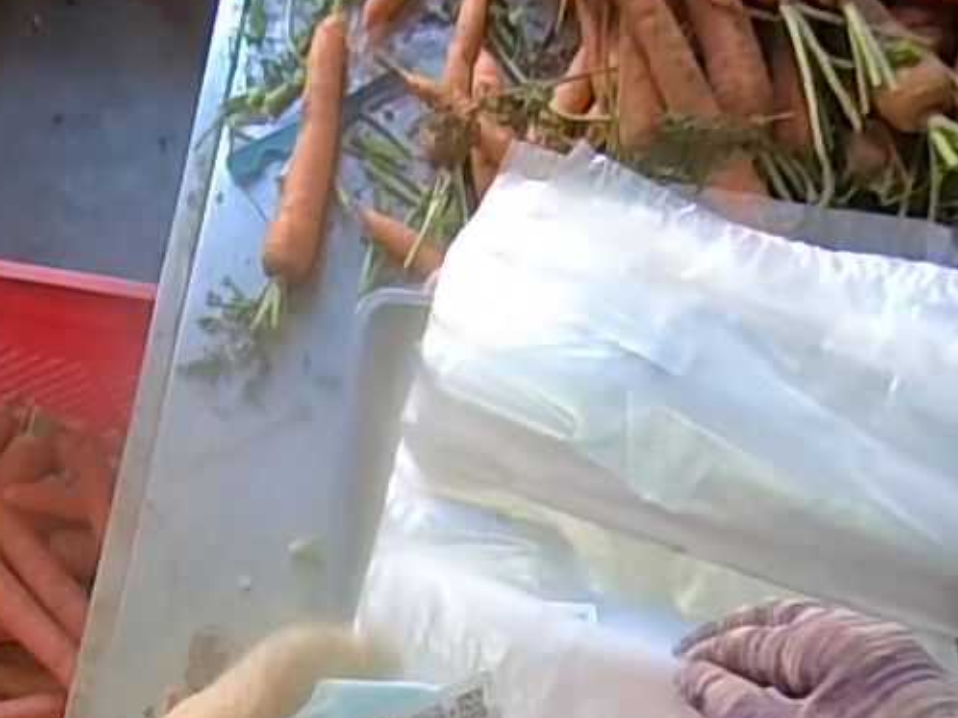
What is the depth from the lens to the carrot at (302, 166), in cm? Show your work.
Opposite edges: (342, 14), (280, 280)
Real size across the line of sight ~ 18.2 cm
Apparent size = sqrt((342 - 280)**2 + (280 - 14)**2) = 273 px
Focal length ~ 1080 px
Distance from the camera = focal length * real size / apparent size = 1080 * 18.2 / 273 = 72.0 cm
